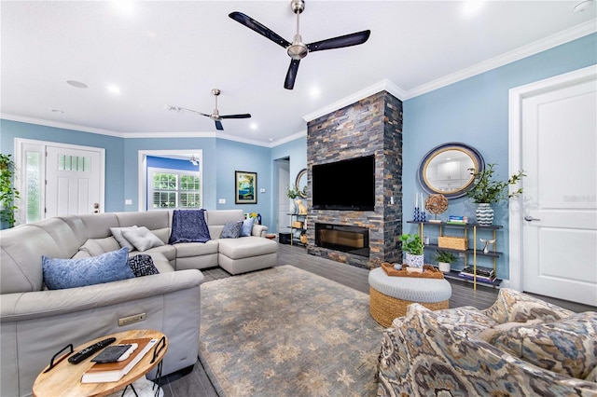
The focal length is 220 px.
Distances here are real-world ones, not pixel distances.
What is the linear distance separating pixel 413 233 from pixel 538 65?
2.52 m

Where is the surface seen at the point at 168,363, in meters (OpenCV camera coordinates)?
(-0.80, 1.02, 1.37)

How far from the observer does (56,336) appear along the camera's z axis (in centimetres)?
111

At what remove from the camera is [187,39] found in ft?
7.88

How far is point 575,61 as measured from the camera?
2383 mm

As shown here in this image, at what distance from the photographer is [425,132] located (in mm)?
3514

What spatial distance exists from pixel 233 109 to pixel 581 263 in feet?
17.3

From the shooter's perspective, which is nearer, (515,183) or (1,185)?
(515,183)

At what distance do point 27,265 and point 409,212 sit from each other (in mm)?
4137

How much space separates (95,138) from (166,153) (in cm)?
146

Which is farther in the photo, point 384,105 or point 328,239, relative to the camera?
point 328,239

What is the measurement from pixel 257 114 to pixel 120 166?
12.4 ft

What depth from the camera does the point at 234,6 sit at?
201 centimetres

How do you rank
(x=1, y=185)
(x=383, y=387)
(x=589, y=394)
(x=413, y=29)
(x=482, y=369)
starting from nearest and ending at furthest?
(x=589, y=394) < (x=482, y=369) < (x=383, y=387) < (x=413, y=29) < (x=1, y=185)

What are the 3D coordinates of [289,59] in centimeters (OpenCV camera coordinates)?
(-11, -174, 278)

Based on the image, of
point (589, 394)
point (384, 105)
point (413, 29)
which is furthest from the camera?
point (384, 105)

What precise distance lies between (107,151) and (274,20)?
543cm

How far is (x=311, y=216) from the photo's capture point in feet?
15.3

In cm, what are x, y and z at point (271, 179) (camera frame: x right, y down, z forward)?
(-82, -59, 688)

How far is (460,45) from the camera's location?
8.37 ft

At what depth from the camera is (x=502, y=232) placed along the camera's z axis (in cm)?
281

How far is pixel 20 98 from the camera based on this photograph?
370 cm

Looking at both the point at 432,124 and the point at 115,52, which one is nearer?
the point at 115,52
